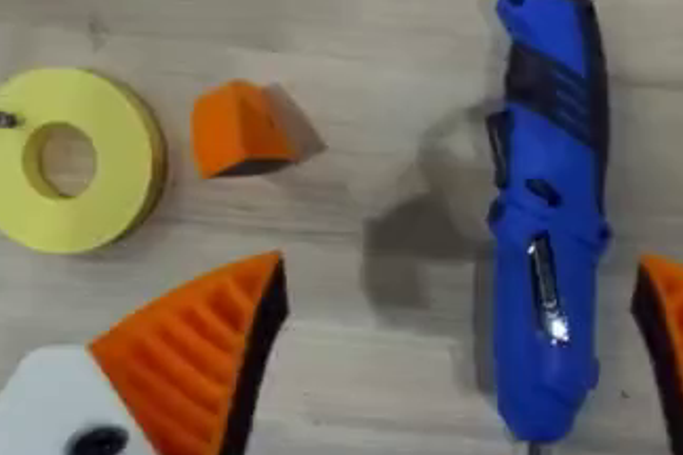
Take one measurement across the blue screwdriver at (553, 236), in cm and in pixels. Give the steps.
Real size ≈ 5.2 cm
Endpoints: (496, 238), (610, 236)
Apparent size = √((610 − 496)² + (238 − 236)²) = 114 px
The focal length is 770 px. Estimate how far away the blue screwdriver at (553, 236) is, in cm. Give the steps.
Distance = focal length × real size / apparent size = 770 × 5.2 / 114 = 35.1 cm
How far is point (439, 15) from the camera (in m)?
0.37
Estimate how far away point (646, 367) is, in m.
0.38
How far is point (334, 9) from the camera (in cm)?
37.4
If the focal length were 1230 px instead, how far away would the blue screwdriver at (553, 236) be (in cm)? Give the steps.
Distance = focal length × real size / apparent size = 1230 × 5.2 / 114 = 56.1 cm
